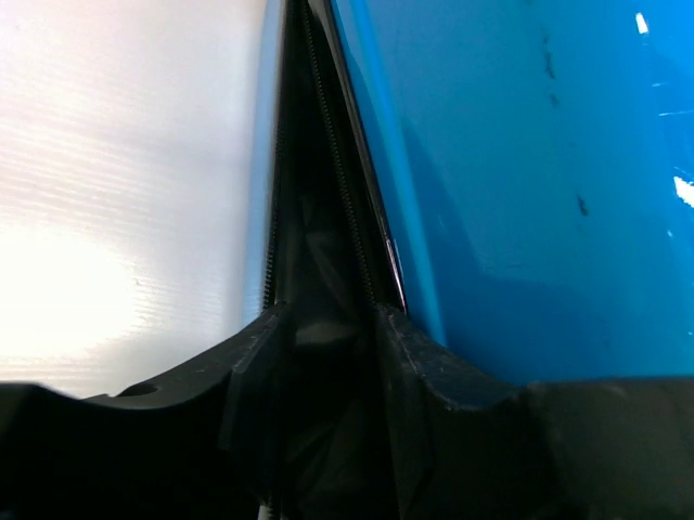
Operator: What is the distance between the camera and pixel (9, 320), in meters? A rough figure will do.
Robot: 0.21 meters
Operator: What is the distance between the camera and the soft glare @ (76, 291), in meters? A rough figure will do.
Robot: 0.22 meters
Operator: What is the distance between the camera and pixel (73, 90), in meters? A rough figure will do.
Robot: 0.24 meters
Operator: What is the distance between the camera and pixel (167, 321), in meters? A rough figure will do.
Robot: 0.24 meters
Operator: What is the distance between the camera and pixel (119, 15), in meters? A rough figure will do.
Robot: 0.25 meters
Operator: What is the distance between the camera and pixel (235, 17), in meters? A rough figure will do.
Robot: 0.29 meters
